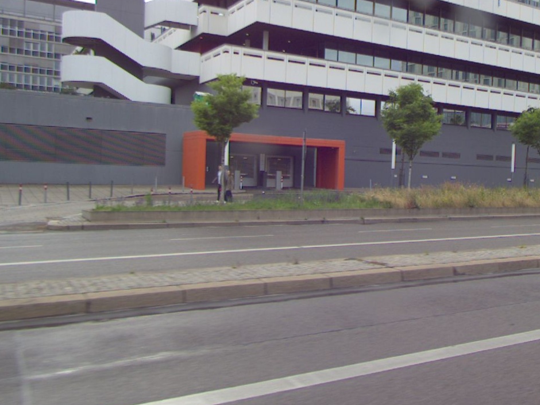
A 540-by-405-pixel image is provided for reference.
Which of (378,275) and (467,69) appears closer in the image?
(378,275)

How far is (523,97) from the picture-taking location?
53.9 meters

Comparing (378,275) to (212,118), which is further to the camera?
(212,118)

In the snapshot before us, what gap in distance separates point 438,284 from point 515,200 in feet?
69.2

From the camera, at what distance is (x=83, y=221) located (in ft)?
57.9

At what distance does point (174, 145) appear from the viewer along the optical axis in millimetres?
40766

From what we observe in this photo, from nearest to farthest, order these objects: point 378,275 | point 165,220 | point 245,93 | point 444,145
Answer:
1. point 378,275
2. point 165,220
3. point 245,93
4. point 444,145

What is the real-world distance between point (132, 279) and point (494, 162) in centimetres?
5344

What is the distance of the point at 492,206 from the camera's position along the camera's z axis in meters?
25.8

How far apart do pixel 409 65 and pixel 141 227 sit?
3772cm

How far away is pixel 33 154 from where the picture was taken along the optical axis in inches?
1464

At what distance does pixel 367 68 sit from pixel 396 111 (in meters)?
20.0

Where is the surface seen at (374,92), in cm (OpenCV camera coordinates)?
(896, -907, 4737)

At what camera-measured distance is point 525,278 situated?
8311mm

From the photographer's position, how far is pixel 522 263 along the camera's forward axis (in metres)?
9.60

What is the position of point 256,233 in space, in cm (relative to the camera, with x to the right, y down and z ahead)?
(-33, 81, 1581)

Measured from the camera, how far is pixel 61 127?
3772 centimetres

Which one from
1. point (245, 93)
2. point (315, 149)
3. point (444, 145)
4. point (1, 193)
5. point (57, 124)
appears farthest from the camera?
point (444, 145)

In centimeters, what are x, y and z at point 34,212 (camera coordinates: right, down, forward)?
(-825, 32, 2130)

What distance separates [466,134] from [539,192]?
25941 mm

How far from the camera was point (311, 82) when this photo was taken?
43416mm

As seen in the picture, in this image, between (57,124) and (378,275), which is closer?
(378,275)

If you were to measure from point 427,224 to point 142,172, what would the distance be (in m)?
25.4
